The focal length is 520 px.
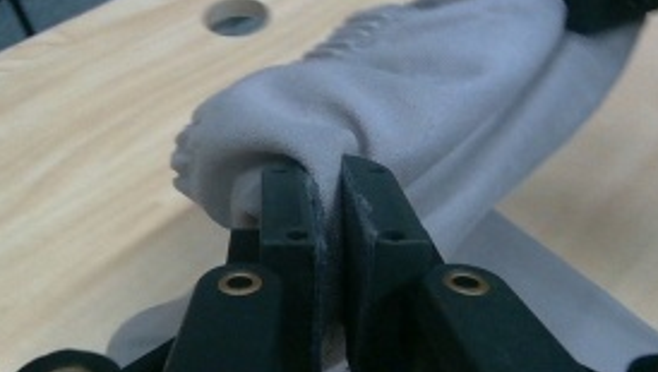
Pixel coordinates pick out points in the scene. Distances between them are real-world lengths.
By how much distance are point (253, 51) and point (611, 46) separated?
238mm

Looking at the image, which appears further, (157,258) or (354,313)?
(157,258)

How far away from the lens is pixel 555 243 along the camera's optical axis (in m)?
0.283

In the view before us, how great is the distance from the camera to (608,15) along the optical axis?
0.177m

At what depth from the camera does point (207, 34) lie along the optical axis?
1.227 feet

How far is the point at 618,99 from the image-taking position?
0.351 metres

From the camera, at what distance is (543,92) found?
0.561 feet

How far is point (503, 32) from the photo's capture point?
15.9 cm

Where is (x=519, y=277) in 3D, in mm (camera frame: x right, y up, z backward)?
(94, -45, -270)

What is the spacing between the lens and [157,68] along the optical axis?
13.80 inches

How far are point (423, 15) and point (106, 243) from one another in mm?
194

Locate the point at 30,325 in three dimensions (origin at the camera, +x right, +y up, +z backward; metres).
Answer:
(-0.144, -0.067, -0.237)

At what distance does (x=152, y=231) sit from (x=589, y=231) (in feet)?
0.760

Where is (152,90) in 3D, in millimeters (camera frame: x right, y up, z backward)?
(-118, 64, -337)

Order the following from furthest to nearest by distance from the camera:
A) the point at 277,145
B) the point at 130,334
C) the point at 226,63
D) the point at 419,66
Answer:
the point at 226,63 → the point at 130,334 → the point at 419,66 → the point at 277,145

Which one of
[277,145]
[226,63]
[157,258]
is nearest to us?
[277,145]

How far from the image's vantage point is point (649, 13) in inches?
6.81

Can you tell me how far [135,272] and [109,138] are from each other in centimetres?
9.9

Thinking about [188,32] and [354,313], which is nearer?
[354,313]

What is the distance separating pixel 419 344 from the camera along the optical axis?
76 mm

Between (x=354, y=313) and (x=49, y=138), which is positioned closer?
(x=354, y=313)

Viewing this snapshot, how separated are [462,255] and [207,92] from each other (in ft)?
0.616

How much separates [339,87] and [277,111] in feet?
0.057
